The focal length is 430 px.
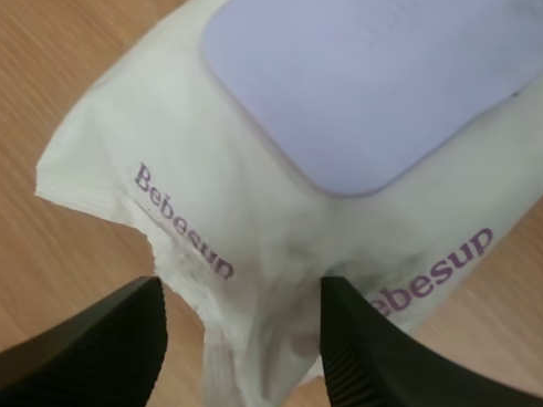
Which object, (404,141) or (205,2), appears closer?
(404,141)

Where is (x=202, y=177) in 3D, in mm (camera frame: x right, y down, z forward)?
(-19, -7, 119)

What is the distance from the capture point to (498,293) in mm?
166

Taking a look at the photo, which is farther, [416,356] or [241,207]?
[241,207]

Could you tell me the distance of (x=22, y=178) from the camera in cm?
20.4

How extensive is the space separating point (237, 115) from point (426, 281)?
67mm

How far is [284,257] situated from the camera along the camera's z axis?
0.111m

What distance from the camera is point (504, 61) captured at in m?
0.105

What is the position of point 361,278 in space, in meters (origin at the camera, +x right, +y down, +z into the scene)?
(0.024, 0.020, 0.113)

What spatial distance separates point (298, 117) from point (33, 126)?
15.7 cm

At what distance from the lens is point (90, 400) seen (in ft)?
0.266

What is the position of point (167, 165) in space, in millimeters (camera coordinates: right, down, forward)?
(-29, -11, 123)

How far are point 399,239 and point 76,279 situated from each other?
145 mm

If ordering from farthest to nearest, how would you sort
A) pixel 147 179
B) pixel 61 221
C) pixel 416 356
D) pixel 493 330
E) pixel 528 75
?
pixel 61 221
pixel 493 330
pixel 147 179
pixel 528 75
pixel 416 356

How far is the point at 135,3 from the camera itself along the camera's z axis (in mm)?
217

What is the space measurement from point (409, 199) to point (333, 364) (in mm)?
44

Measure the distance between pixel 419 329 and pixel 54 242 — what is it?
0.524 feet

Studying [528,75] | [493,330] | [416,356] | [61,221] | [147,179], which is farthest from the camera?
[61,221]

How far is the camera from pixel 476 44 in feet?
0.349

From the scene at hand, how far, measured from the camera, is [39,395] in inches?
2.60

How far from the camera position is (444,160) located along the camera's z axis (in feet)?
0.350

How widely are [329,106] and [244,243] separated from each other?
0.137ft

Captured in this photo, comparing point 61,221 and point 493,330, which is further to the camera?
point 61,221
